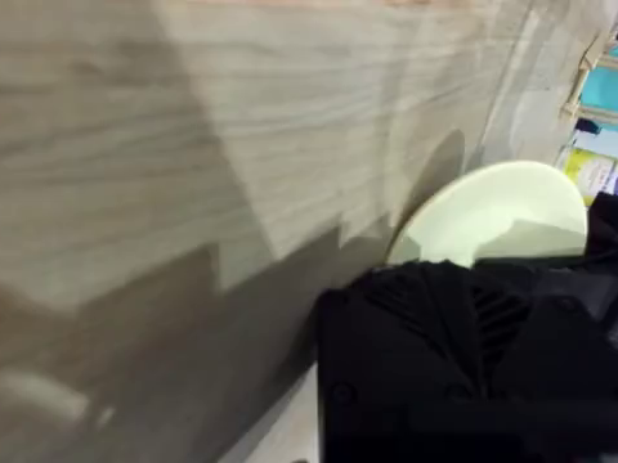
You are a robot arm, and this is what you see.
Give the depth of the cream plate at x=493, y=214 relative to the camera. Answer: It's roughly 20.8 centimetres from the lens.
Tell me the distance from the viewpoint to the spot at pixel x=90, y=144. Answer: It's roughly 6.4 centimetres from the lens.
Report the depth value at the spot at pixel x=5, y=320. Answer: About 6.3 centimetres.
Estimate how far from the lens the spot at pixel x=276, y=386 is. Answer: It's 15.3 centimetres away.
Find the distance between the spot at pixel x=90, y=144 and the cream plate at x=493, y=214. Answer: Around 18.3 centimetres.
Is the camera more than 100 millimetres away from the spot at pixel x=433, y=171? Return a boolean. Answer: true
